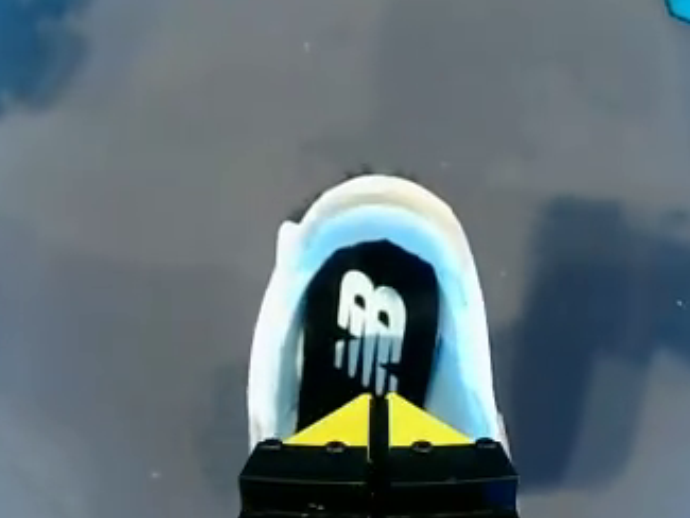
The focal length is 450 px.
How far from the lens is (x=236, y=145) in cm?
24.7

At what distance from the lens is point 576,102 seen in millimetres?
252

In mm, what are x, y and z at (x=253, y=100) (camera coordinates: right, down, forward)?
(-55, -93, 250)

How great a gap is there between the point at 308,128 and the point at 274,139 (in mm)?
20

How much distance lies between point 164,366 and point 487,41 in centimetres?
28.1

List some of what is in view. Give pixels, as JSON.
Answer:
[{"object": "black insole", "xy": [370, 317]}]

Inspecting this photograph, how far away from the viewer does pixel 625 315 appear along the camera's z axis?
242 mm

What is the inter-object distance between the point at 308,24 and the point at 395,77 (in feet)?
0.219

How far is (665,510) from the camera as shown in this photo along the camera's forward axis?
0.754ft

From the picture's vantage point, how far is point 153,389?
236 mm

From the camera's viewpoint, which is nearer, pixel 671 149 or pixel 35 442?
pixel 35 442

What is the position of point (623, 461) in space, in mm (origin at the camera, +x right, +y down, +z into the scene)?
(181, 139, 234)

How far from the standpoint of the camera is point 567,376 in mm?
239

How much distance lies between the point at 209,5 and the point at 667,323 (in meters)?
0.376

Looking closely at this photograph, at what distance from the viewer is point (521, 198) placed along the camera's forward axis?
0.247 m

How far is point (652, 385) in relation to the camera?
0.238m
